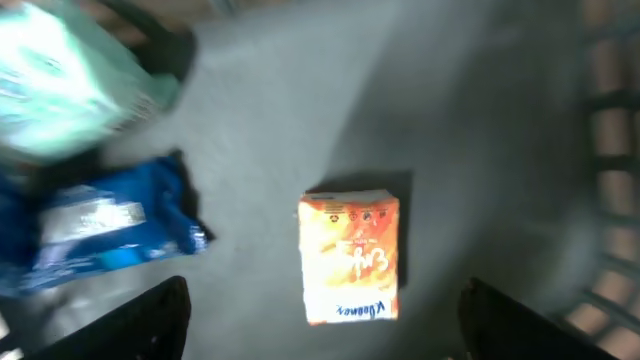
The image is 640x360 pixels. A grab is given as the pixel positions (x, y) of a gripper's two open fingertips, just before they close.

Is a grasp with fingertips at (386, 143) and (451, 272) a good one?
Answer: No

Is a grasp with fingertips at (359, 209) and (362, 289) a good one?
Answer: No

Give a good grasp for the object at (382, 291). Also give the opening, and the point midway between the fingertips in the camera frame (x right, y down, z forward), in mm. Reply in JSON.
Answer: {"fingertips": [[283, 254], [409, 248]], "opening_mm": 75, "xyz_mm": [14, 42, 192]}

